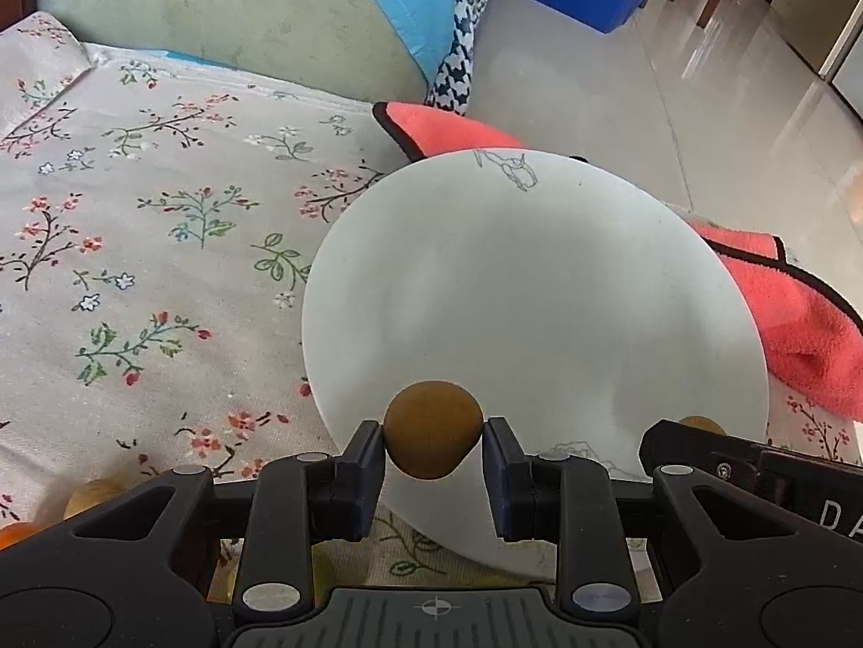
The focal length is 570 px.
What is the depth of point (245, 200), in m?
0.264
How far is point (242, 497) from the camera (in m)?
0.093
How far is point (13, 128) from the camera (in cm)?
25.9
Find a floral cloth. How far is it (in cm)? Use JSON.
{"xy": [59, 244], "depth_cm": 21.4}
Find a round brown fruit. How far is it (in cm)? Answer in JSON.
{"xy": [433, 429], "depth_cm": 13.9}
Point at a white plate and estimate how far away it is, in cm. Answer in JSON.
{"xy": [535, 304], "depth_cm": 24.6}
